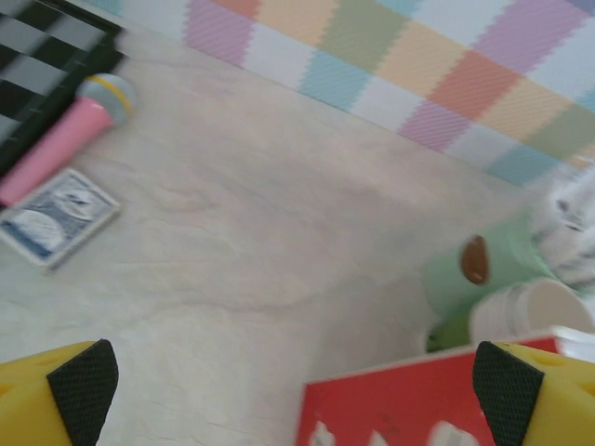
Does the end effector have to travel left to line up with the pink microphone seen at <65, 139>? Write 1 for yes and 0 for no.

1

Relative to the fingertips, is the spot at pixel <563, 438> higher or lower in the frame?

lower

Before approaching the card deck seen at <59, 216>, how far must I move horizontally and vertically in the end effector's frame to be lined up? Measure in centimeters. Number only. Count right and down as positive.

[-21.9, 7.0]

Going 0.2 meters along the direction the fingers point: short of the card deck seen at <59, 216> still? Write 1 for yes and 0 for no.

1

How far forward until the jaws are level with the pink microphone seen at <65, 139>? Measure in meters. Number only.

0.294

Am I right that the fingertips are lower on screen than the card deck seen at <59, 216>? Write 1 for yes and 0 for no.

1

